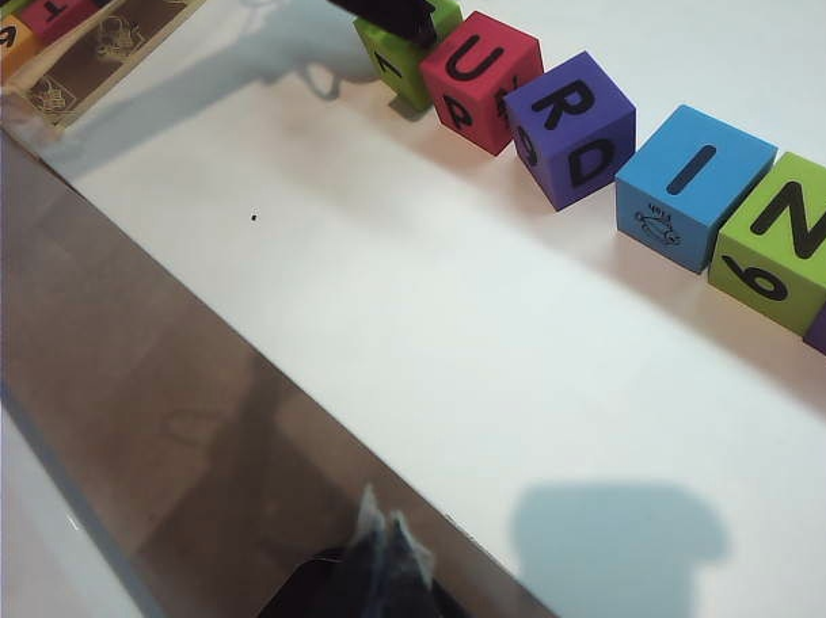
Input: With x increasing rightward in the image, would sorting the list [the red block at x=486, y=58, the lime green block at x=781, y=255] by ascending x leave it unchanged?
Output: Yes.
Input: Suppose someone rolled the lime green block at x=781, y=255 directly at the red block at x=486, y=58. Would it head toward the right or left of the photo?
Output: Left.
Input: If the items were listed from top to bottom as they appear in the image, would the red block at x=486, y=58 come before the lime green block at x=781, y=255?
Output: Yes.
